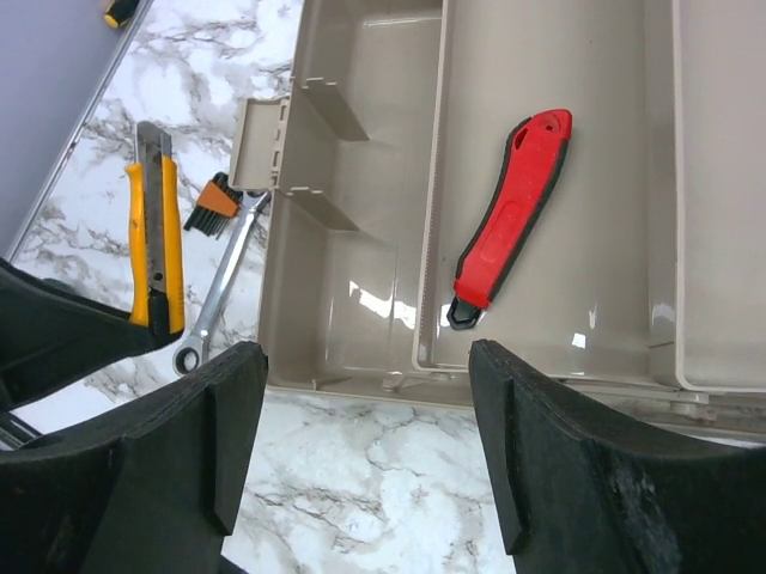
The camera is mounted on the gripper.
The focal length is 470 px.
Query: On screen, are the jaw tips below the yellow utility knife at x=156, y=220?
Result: Yes.
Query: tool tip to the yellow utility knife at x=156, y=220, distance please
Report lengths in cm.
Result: Distance is 20.2 centimetres.
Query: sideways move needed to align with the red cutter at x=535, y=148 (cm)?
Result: Approximately 10.4 centimetres right.
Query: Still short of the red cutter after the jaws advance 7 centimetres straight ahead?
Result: Yes.
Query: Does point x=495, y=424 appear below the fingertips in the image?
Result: Yes.
